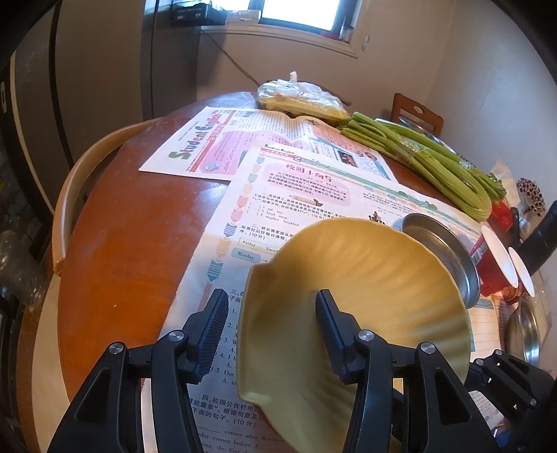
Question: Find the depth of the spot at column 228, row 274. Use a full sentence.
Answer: The image puts the spot at column 228, row 274 at a depth of 15.4 centimeters.

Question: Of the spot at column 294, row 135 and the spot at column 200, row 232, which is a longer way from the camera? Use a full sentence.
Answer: Seen from the camera, of the spot at column 294, row 135 and the spot at column 200, row 232 the further one is the spot at column 294, row 135.

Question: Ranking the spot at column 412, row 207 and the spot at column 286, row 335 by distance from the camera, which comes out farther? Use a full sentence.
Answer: From the camera's viewpoint, the farther of the spot at column 412, row 207 and the spot at column 286, row 335 is the spot at column 412, row 207.

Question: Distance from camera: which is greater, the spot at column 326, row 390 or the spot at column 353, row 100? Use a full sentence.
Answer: Of the spot at column 326, row 390 and the spot at column 353, row 100, the more distant from the viewpoint is the spot at column 353, row 100.

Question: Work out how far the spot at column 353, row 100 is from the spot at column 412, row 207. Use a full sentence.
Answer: The real-world distance between the spot at column 353, row 100 and the spot at column 412, row 207 is approximately 121.2 centimeters.

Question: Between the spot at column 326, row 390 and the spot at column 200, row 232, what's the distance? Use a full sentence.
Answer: The distance of the spot at column 326, row 390 from the spot at column 200, row 232 is about 15.1 centimeters.

